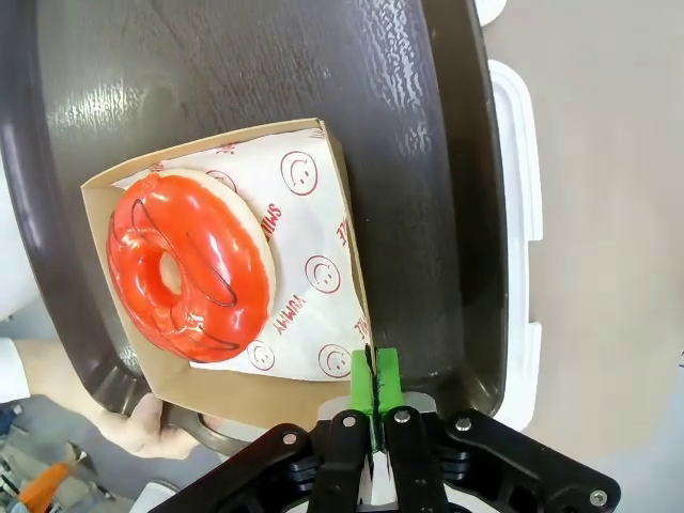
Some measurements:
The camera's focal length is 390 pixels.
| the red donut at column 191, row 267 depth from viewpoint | 15.0 centimeters |
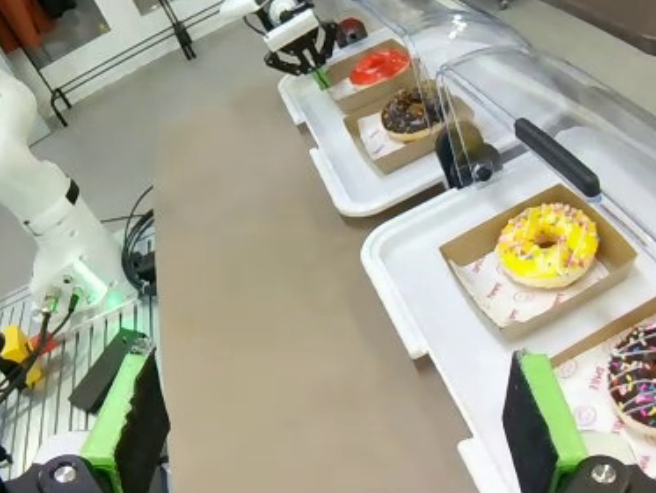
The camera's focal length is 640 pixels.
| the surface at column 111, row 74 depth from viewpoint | 403.0 centimeters |
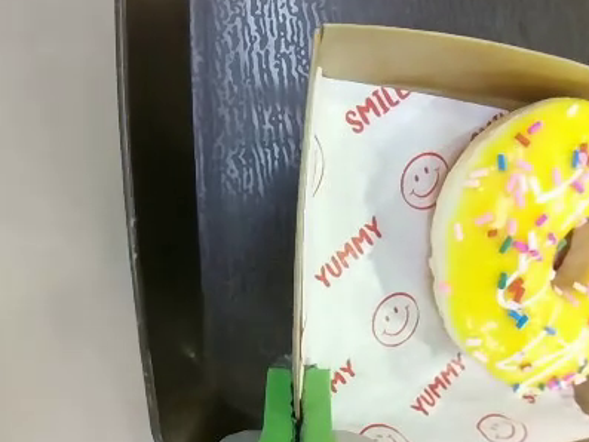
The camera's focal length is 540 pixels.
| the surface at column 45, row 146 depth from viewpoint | 38.0 centimeters |
